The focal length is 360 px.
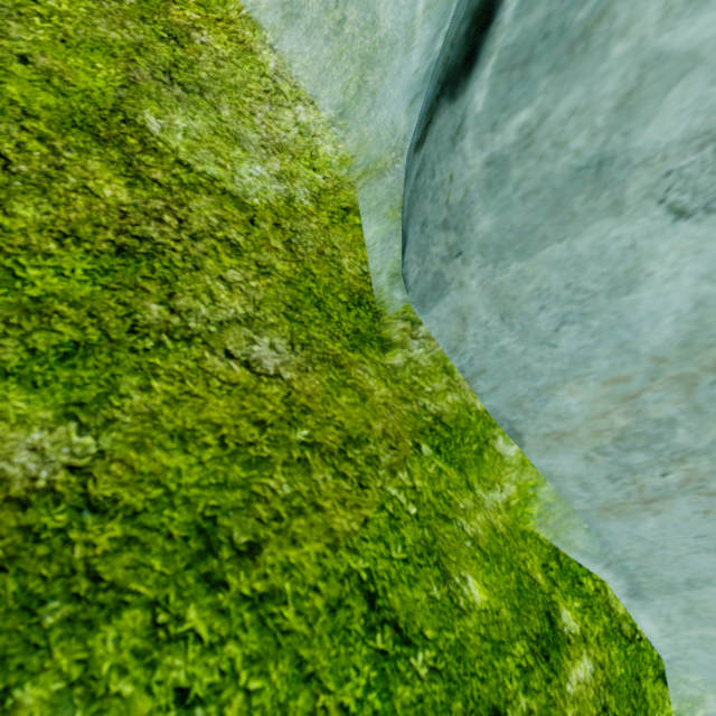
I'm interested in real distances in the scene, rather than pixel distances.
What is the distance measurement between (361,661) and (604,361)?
576 millimetres

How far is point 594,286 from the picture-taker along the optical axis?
564mm

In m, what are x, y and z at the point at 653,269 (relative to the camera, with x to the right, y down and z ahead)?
(0.43, -0.13, 0.52)

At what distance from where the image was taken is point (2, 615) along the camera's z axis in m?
0.39

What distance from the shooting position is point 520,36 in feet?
1.71

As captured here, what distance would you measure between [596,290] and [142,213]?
769 mm

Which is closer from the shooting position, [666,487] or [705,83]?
[705,83]

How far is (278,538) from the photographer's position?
0.50m

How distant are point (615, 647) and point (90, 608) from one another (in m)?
0.88

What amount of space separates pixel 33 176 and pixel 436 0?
0.91 metres

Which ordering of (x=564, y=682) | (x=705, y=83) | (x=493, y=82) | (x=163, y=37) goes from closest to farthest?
(x=705, y=83)
(x=493, y=82)
(x=564, y=682)
(x=163, y=37)

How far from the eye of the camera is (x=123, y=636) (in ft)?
1.34

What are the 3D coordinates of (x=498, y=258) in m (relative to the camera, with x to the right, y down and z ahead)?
(0.24, -0.17, 0.62)

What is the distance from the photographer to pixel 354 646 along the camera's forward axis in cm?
48

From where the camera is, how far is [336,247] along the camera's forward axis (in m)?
0.83

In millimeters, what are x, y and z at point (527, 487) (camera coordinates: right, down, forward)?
(341, 260, 720)

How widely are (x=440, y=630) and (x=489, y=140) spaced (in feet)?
2.47

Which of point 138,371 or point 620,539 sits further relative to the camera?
point 620,539

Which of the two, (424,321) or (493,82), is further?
(424,321)

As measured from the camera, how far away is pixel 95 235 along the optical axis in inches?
22.9

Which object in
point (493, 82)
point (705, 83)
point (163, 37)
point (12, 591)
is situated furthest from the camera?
point (163, 37)

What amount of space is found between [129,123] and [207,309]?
0.41 metres

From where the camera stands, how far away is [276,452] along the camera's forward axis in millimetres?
547
